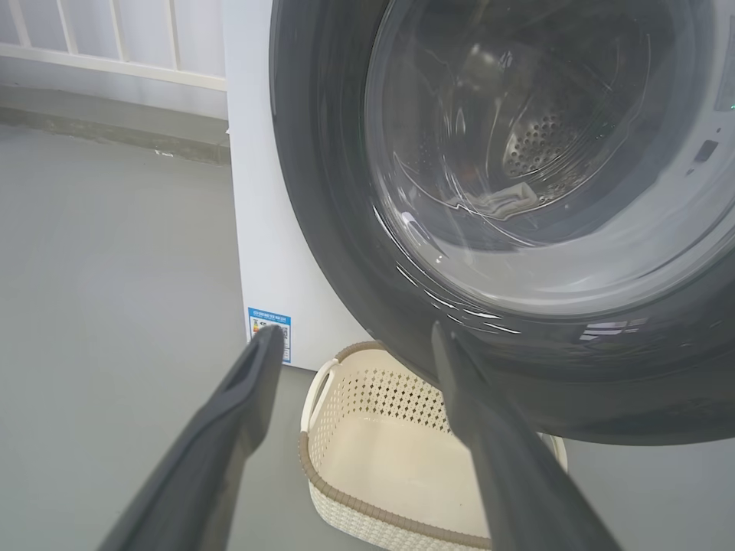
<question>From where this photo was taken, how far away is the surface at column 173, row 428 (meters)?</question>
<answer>0.520m</answer>
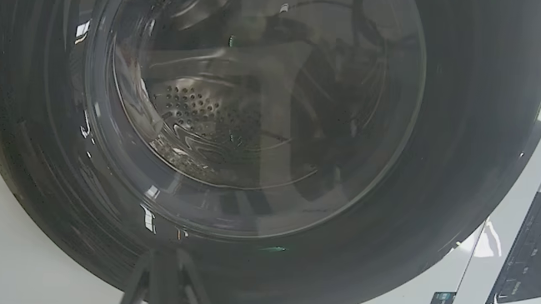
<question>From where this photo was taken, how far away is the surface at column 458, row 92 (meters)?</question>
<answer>0.348m</answer>
